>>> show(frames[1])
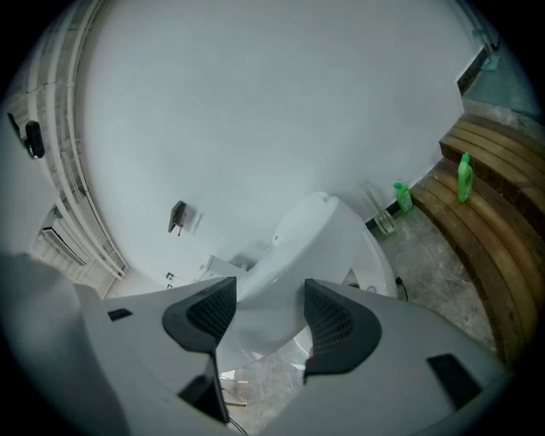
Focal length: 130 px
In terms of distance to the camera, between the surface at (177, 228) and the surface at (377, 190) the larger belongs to the surface at (177, 228).
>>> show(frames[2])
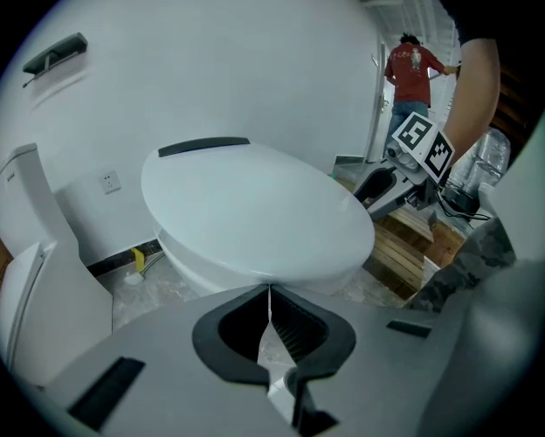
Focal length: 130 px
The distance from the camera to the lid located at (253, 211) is fifteen centimetres.
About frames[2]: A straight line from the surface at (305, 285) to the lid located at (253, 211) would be nine centimetres long.
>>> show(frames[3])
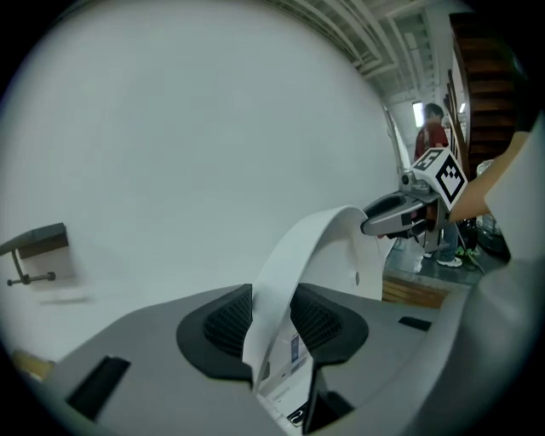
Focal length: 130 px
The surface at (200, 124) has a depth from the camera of twenty-two centimetres.
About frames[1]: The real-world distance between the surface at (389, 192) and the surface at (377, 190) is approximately nine centimetres.
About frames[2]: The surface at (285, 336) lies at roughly eight centimetres from the camera.
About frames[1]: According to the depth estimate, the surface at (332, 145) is forty-seven centimetres from the camera.
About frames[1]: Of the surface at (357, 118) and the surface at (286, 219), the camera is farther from the surface at (286, 219).
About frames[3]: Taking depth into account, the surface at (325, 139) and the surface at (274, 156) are twenty-seven centimetres apart.
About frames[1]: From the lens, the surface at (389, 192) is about fifty-five centimetres away.
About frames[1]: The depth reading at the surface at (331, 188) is fifty-nine centimetres.
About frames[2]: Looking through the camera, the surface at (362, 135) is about one hundred thirty-one centimetres away.
